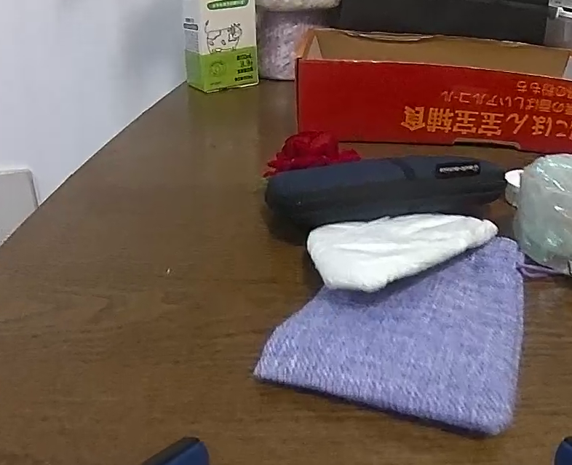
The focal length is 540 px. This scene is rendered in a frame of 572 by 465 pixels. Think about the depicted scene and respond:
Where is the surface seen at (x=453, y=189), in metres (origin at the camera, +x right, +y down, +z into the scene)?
(0.094, -0.026, 0.297)

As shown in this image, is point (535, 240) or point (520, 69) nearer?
point (535, 240)

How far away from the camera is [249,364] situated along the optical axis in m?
0.218

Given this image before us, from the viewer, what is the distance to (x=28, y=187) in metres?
0.928

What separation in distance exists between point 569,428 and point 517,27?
565 mm

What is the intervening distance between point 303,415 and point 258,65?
575 mm

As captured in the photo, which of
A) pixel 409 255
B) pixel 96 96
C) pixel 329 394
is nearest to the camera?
pixel 329 394

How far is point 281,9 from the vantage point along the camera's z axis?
24.65 inches

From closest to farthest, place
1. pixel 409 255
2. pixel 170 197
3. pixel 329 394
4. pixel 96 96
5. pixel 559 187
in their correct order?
pixel 329 394, pixel 409 255, pixel 559 187, pixel 170 197, pixel 96 96

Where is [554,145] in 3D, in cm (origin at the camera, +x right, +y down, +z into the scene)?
(23.0, -8.3, 43.0)

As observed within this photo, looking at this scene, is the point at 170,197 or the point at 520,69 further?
the point at 520,69

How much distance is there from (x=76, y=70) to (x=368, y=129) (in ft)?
1.947

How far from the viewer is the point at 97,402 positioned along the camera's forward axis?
202 mm

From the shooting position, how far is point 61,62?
821 millimetres

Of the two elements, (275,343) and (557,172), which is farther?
(557,172)

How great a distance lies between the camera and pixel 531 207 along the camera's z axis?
263 millimetres

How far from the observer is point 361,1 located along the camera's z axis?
0.624m

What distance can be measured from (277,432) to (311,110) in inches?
12.09

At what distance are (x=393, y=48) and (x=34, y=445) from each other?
1.882 feet

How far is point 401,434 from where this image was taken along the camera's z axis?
0.587 ft

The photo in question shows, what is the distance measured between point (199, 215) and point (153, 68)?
21.73 inches

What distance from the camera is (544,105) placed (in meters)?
0.413

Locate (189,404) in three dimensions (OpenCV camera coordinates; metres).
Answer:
(-0.038, 0.064, 0.199)
